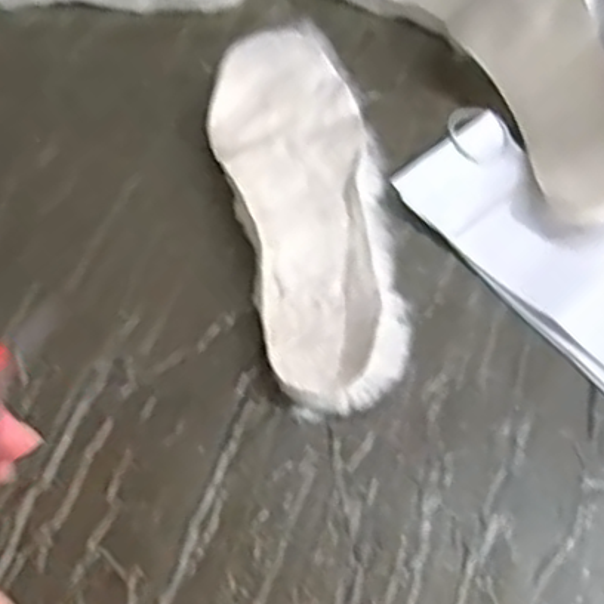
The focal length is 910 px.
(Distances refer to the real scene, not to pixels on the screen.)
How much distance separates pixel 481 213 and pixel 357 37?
177mm

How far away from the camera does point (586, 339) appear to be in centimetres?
49.5

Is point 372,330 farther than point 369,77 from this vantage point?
No

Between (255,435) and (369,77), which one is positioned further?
(369,77)

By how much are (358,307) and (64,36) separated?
1.000 feet

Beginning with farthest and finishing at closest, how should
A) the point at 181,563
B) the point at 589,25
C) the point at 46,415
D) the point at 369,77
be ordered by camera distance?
1. the point at 369,77
2. the point at 589,25
3. the point at 46,415
4. the point at 181,563

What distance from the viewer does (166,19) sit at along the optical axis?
64.1 cm

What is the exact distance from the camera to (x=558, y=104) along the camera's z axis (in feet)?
1.839

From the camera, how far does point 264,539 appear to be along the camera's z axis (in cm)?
43.8

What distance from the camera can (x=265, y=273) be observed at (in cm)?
49.7

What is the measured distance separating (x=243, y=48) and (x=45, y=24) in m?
0.142

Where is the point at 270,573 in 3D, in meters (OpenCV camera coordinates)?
(-0.014, 0.127, 0.430)

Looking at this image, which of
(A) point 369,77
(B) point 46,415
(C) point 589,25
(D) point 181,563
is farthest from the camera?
(A) point 369,77

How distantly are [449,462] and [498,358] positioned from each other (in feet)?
0.222

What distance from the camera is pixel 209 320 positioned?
0.507 metres

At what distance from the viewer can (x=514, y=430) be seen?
468 millimetres

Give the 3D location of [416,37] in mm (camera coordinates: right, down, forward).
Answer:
(80, -185, 629)

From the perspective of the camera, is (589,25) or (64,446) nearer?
(64,446)

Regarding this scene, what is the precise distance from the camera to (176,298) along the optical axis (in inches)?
20.34

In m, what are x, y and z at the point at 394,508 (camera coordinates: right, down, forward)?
(0.046, 0.102, 0.446)

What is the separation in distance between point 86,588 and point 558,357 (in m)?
0.267

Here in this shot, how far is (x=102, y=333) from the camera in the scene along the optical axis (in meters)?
0.503

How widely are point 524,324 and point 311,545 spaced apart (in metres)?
0.172
